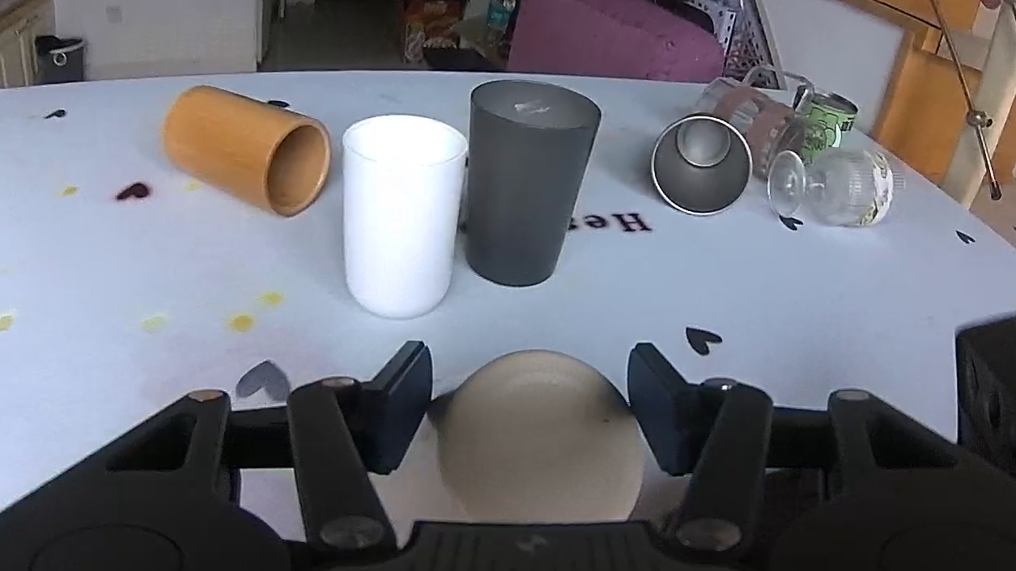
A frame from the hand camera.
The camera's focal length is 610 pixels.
Query: Working right-to-left across the frame, which of the upright white cup at column 403, row 213 and the steel cup at column 701, row 165 gets handled last, the upright white cup at column 403, row 213 or the steel cup at column 701, row 165?
Result: the upright white cup
Query: In the camera's view, which way would the bamboo cup at column 249, row 149 need to slide to line up with the steel cup at column 701, row 165: right or left?
Result: right
Query: Tapping the bamboo cup at column 249, row 149 on its right side as the camera sees it: will that move the bamboo cup at column 249, row 149 away from the upright white cup at column 403, row 213?
Result: yes
